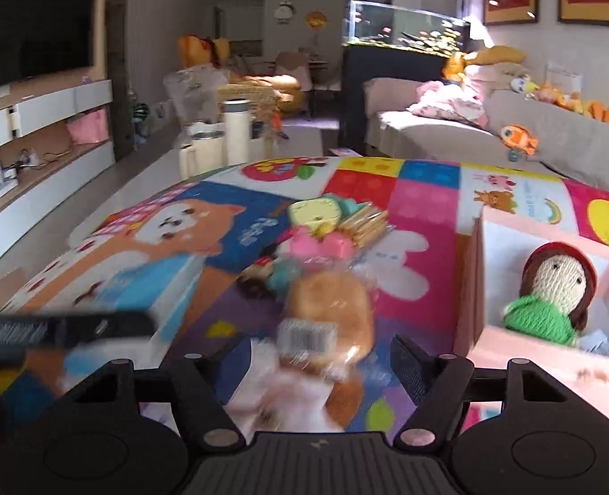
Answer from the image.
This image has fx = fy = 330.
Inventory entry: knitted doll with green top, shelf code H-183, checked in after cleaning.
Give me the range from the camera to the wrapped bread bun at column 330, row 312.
approximately 0.211 metres
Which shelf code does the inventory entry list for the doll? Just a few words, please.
Shelf code H-183
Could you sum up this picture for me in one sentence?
A black gripper faces a living-room table with a colorful cartoon-print cover, holding a packaged bun, assorted small toys and a pink box with a knitted doll in it, with a sofa and a lit aquarium behind.
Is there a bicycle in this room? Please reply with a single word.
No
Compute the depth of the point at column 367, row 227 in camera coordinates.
approximately 0.362 metres
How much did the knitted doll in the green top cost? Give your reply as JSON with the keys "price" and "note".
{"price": null, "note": "The photo doesn't show what the doll cost, so I can't tell."}
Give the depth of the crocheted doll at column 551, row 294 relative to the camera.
approximately 0.216 metres
